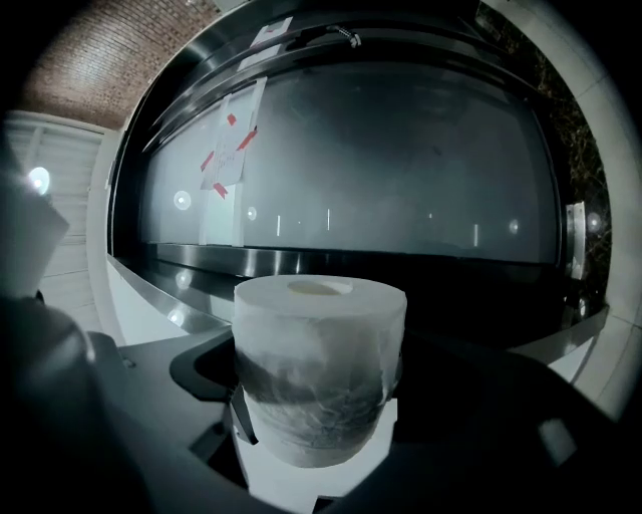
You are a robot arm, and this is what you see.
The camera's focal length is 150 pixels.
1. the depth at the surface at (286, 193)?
39.9 cm
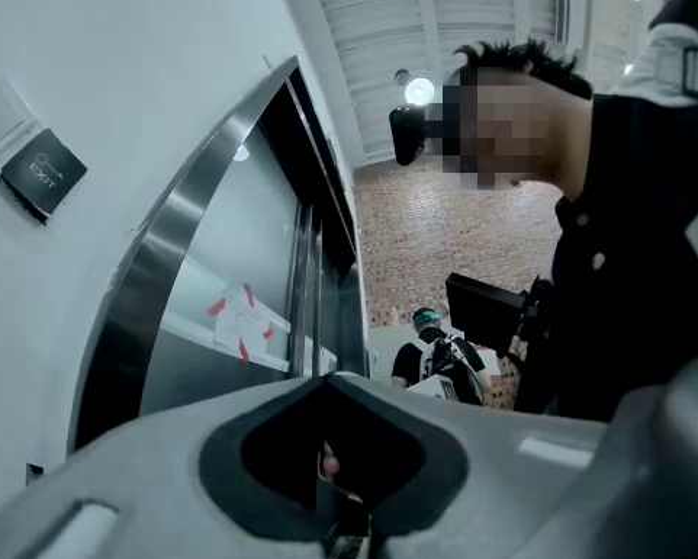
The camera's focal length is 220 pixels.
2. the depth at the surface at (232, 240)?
76.2 cm
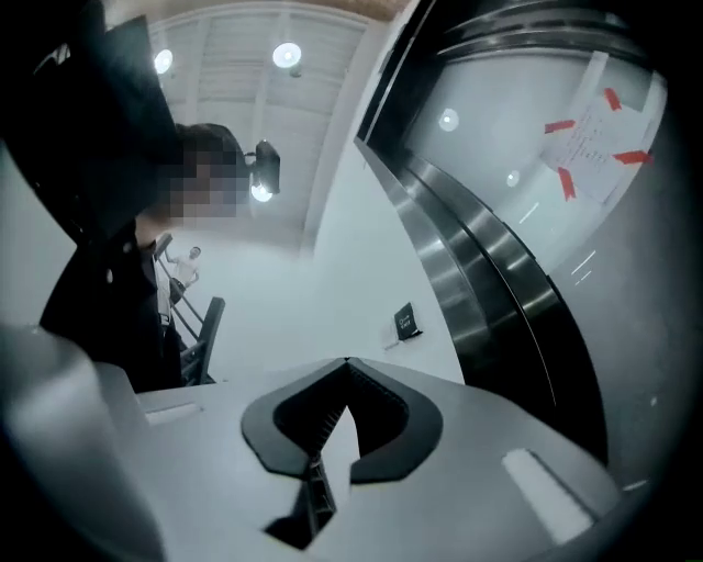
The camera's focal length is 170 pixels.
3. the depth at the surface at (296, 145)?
345.0 cm
